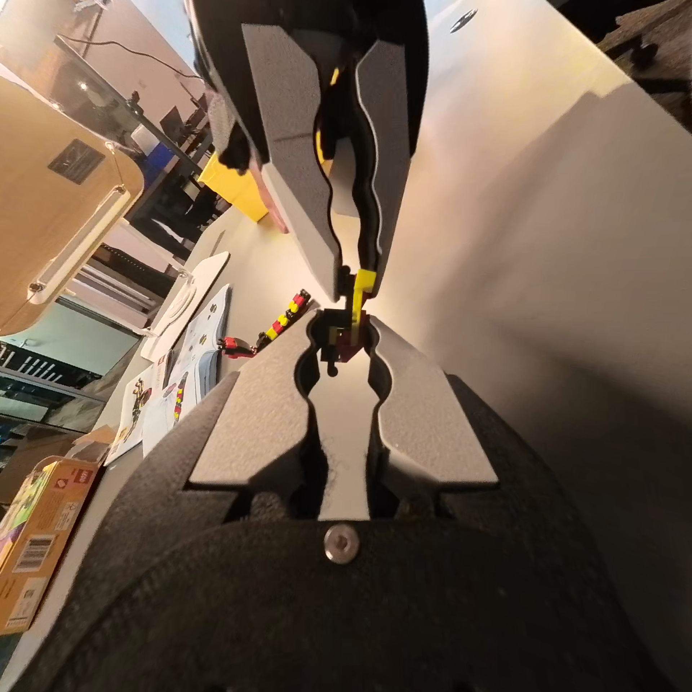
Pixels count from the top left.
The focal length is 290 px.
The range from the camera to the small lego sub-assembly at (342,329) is 12.8 cm.
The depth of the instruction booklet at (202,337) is 38.4 cm.
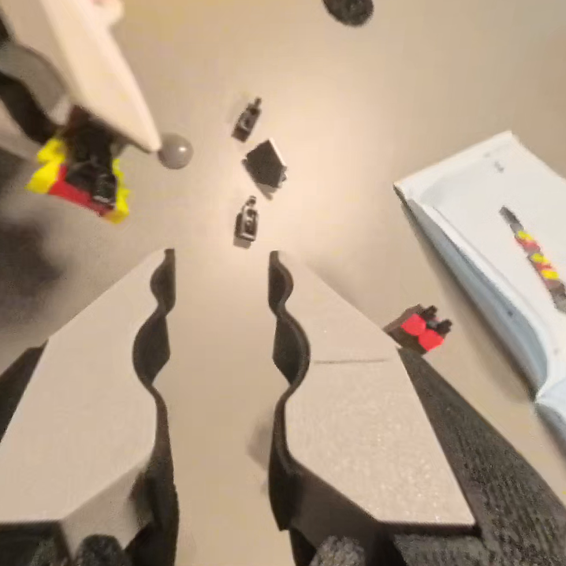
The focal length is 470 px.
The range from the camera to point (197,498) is 17.6 cm.
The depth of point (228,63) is 25.2 cm.
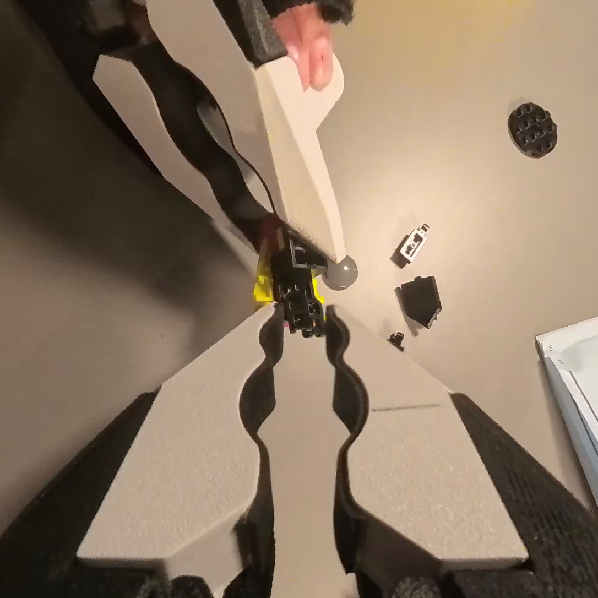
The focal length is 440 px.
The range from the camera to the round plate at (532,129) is 26.9 cm.
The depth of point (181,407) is 9.1 cm.
